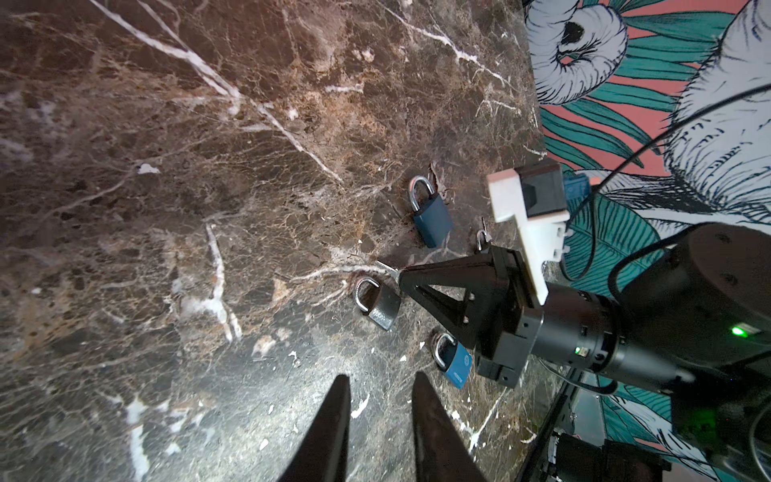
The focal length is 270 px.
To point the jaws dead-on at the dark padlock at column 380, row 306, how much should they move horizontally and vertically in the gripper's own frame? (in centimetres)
right: 0.5 cm, down: 7.3 cm
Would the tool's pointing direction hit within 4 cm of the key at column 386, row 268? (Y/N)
N
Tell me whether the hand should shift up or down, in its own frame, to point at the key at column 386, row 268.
down
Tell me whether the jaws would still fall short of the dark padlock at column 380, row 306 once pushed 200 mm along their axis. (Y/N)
N
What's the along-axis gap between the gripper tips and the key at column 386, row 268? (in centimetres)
15.6 cm
